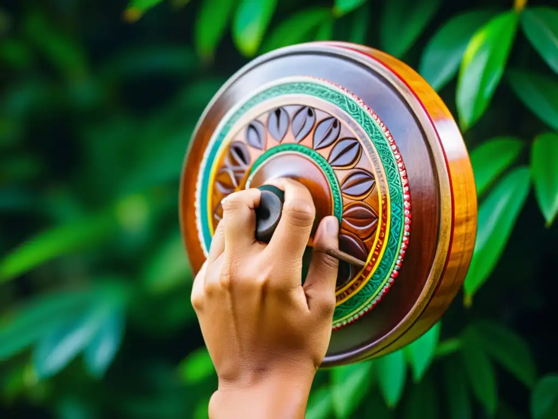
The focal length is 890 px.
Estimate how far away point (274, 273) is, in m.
0.578
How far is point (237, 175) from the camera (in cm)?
67.6
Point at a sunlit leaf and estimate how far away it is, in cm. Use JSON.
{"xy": [496, 226], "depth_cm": 74.3}
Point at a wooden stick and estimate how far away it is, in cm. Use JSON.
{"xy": [346, 257], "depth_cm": 60.7}
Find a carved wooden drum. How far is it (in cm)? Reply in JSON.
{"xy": [347, 179], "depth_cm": 61.8}
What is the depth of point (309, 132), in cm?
63.4
